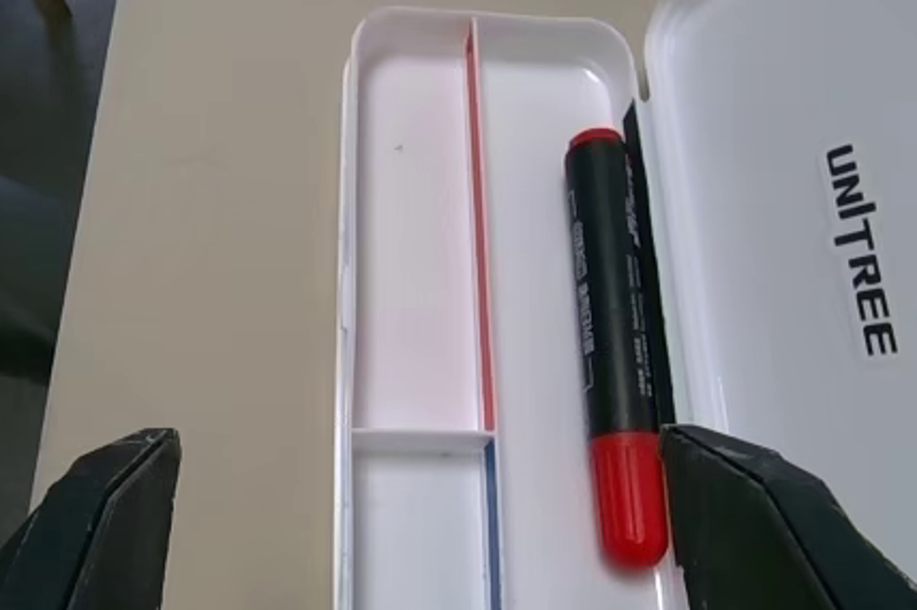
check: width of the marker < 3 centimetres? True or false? true
